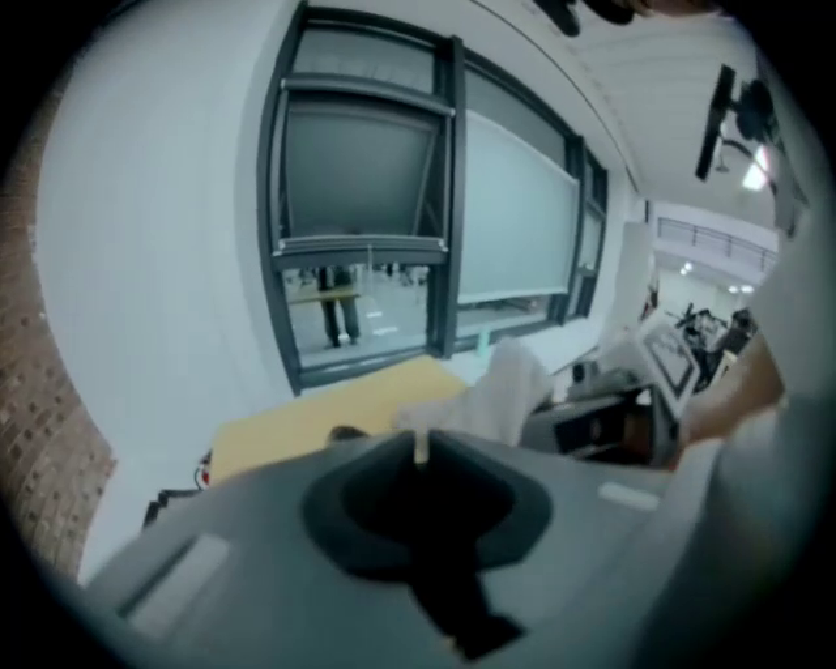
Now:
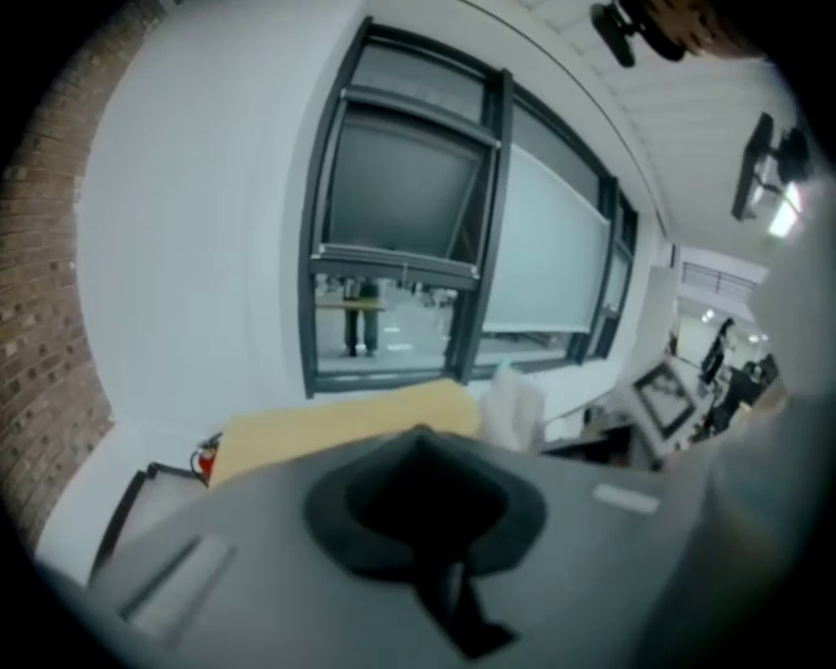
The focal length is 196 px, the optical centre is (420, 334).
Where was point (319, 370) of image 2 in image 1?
[303, 366]
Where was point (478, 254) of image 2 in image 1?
[444, 226]
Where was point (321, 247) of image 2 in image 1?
[282, 243]
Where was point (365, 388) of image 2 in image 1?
[351, 376]
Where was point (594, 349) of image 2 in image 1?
[575, 309]
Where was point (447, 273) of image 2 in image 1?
[414, 250]
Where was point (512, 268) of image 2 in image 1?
[481, 237]
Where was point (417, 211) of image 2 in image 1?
[377, 190]
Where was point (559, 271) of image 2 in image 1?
[530, 234]
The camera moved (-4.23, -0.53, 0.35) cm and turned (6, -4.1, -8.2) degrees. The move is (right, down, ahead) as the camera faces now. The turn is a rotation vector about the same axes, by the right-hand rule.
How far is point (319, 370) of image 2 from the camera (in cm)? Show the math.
Match in image 1: (303, 366)
Lens distortion: too large to triangulate
Depth by eye ≈ 101.9 cm
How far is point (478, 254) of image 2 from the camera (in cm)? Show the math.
Match in image 1: (444, 226)
Lens distortion: too large to triangulate
Depth by eye ≈ 97.5 cm
